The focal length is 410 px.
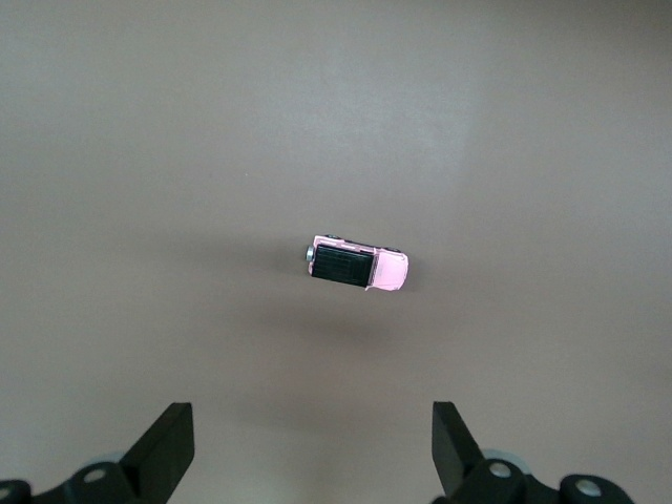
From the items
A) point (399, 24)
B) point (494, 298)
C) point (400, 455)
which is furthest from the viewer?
point (400, 455)

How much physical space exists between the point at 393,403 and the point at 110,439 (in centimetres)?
41.9

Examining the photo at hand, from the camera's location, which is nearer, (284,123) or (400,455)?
(284,123)

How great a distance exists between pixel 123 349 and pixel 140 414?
0.101 meters

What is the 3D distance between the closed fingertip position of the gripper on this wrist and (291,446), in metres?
0.488

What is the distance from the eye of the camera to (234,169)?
52.4cm

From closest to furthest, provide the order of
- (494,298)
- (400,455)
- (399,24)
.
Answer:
(399,24) → (494,298) → (400,455)

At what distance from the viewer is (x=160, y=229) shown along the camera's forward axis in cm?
53.8

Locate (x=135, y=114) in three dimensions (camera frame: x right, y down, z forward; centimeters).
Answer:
(-25.7, -17.9, 51.1)

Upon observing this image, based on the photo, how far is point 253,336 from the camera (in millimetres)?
565

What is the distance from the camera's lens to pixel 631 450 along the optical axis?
1.961ft

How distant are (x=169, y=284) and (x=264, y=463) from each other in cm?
30.0

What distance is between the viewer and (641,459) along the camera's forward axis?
23.63 inches

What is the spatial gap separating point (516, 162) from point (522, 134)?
0.035m

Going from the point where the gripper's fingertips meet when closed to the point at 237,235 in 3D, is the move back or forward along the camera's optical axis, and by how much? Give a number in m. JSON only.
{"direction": "forward", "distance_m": 0.375}

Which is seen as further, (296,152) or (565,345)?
(565,345)

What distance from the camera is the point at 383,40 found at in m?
0.496

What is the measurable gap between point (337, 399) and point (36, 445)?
452 mm

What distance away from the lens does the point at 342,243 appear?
0.515m

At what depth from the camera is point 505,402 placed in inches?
22.98

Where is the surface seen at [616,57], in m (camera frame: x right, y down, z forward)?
(0.344, -0.247, 0.500)

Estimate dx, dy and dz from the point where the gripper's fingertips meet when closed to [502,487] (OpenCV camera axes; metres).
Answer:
(0.050, -0.007, -0.067)

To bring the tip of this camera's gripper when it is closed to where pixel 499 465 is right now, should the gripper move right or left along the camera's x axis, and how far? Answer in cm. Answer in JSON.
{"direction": "right", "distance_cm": 5.1}

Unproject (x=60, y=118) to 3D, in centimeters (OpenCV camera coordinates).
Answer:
(-35.4, -17.6, 51.2)

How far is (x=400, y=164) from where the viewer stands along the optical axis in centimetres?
52.3

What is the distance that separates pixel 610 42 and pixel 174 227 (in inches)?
23.50
